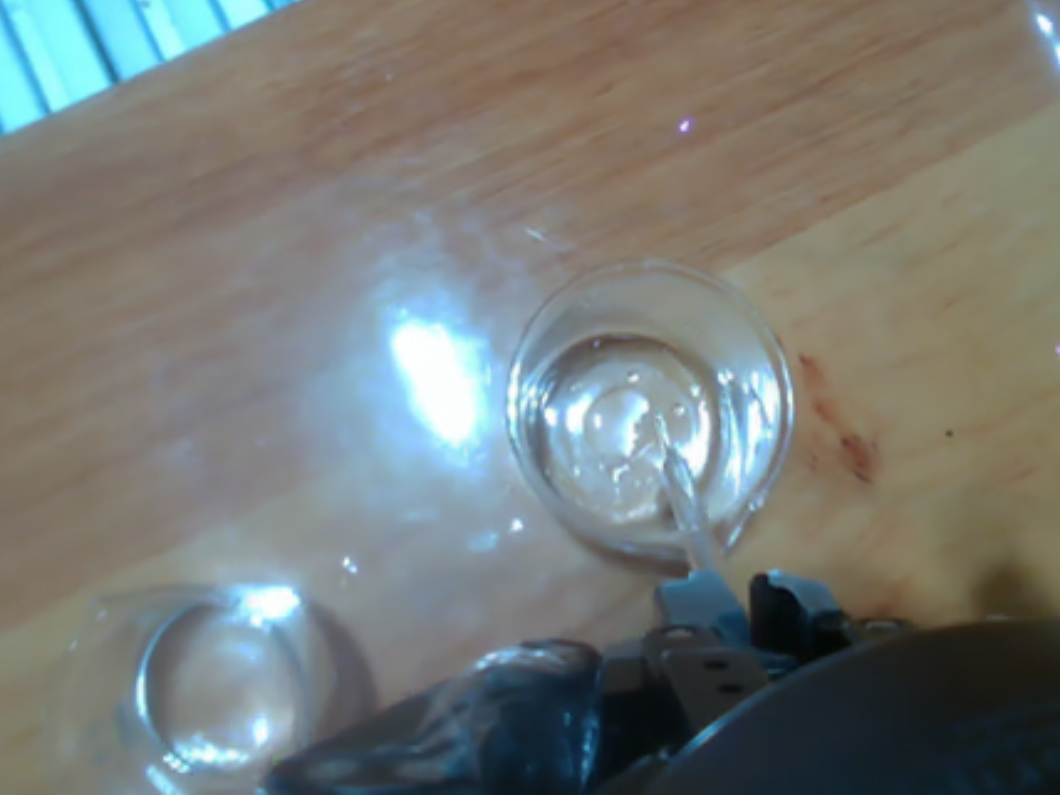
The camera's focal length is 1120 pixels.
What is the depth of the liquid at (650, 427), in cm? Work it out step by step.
True size ≈ 7.7 cm
Edge pixels: (526, 445), (734, 415)
Size in pixels = sqrt((734 - 526)^2 + (445 - 415)^2) = 210 px
Depth = focal length * true size / size in pixels = 1120 * 7.7 / 210 = 41.1 cm
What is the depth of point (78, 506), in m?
0.399
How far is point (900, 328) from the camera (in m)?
0.416
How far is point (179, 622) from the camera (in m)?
0.391
